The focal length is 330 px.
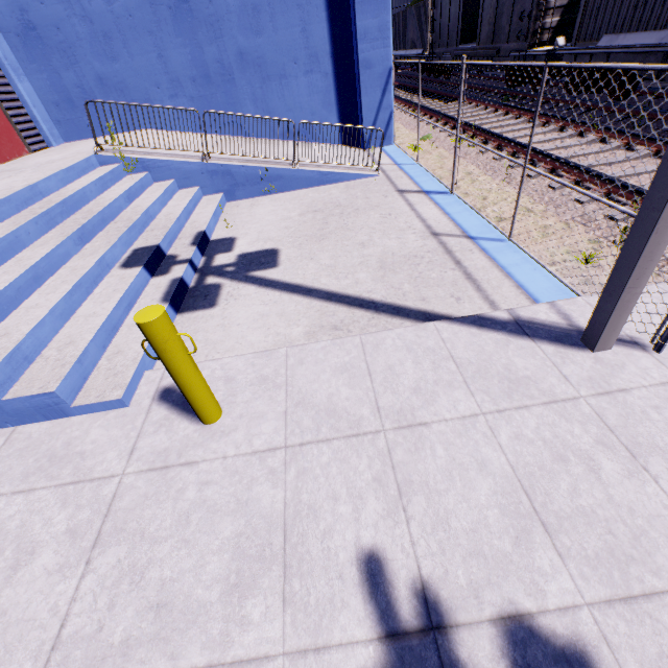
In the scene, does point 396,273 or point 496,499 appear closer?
point 496,499

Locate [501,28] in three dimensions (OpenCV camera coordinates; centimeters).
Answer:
(682, -1243, 1360)

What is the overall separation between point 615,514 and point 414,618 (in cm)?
140

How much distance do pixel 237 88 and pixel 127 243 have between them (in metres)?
7.09

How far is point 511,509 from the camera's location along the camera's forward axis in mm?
2174

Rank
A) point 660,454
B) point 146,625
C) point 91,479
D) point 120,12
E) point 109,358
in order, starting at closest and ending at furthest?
1. point 146,625
2. point 660,454
3. point 91,479
4. point 109,358
5. point 120,12

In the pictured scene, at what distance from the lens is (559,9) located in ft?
38.5

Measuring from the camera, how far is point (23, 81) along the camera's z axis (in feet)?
29.6

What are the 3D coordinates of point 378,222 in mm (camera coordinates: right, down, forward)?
(822, -2061, 6191)

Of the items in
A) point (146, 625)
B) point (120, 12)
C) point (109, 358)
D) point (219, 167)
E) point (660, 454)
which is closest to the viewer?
point (146, 625)

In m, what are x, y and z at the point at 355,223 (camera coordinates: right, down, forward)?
(0.40, -2.08, 6.30)

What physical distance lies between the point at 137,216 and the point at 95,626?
605 centimetres

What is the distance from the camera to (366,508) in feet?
7.55

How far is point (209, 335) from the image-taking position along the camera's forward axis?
424 cm

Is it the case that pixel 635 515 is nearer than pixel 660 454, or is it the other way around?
pixel 635 515

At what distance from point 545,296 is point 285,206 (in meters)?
5.70

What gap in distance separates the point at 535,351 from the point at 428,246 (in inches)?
102

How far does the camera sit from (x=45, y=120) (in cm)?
955

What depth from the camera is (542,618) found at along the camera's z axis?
1.76 meters

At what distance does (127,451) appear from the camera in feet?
9.62

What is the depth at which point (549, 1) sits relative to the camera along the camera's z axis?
11555mm

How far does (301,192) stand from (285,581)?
7.95m

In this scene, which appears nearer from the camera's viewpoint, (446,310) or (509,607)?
(509,607)
